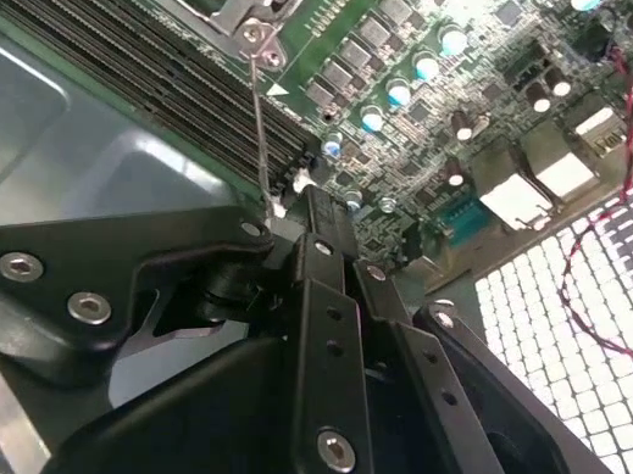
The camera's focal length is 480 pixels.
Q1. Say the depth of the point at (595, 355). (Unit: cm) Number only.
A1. 15.0

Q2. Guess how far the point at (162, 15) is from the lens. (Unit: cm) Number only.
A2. 18.0

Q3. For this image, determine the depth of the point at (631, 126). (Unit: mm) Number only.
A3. 159

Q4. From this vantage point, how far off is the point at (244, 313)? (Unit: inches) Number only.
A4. 4.4

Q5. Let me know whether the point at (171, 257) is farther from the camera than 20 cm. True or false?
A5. false

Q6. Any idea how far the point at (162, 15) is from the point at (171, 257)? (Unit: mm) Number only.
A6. 131

